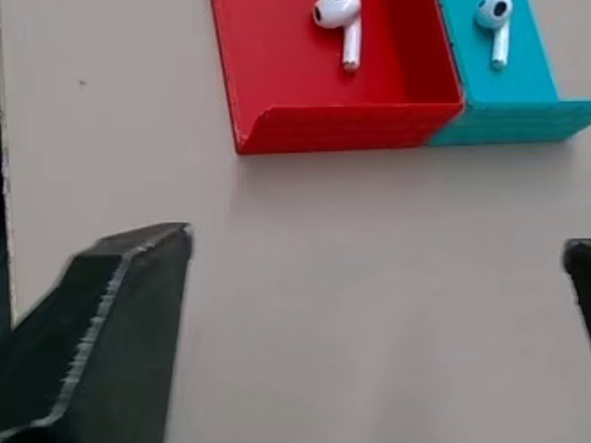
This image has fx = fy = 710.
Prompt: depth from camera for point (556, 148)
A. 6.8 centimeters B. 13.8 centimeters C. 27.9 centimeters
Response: C. 27.9 centimeters

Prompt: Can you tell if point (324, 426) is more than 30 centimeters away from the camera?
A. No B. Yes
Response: A. No

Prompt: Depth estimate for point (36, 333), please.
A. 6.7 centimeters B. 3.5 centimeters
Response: A. 6.7 centimeters

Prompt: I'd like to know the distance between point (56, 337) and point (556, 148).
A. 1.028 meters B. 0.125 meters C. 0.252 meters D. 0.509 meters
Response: C. 0.252 meters

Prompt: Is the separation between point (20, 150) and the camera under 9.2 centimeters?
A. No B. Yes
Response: A. No

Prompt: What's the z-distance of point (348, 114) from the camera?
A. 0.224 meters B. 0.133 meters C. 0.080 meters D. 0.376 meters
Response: A. 0.224 meters

